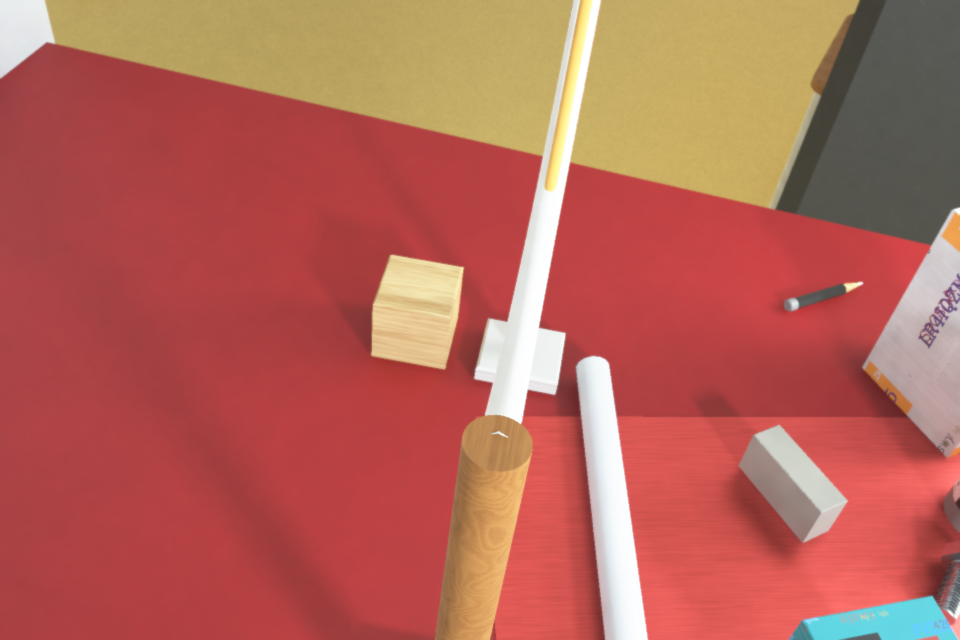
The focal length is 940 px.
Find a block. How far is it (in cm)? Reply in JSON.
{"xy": [792, 483], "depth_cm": 62.2}
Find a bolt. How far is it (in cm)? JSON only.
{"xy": [950, 583], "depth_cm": 59.8}
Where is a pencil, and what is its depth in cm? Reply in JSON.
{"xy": [818, 296], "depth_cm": 80.0}
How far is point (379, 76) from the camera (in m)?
2.725
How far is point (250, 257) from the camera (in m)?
0.779
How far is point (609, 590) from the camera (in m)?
0.566
